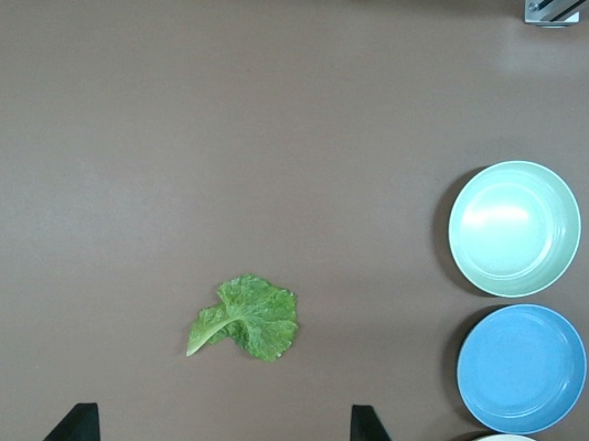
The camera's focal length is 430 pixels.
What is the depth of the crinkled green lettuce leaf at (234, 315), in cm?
63.6
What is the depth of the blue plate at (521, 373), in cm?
66.3
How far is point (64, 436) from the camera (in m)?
0.126
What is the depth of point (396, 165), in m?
0.633
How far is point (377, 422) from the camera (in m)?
0.135
